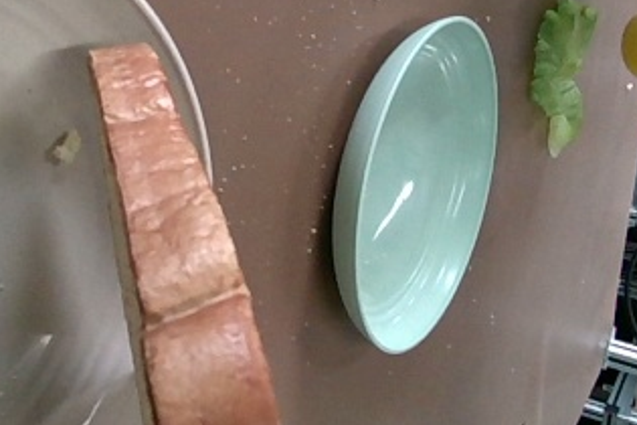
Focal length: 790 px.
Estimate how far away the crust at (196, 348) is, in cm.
12.1
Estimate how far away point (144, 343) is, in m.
0.122
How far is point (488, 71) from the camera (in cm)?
50.8
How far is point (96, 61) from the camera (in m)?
0.189
